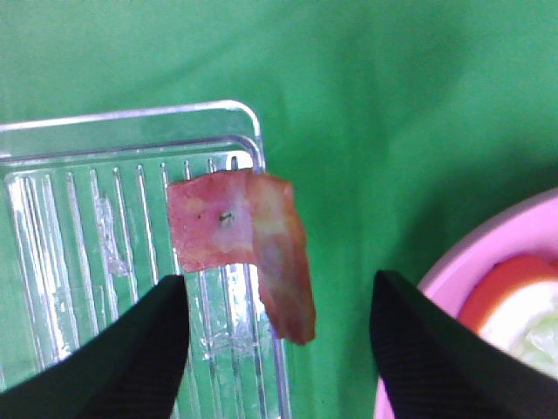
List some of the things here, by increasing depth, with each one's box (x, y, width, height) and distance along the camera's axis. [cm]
- pink plate: [373, 188, 185, 231], 17.1 cm
- red and white food: [458, 254, 100, 113], 17.2 cm
- clear plastic tray: [0, 100, 291, 319], 20.3 cm

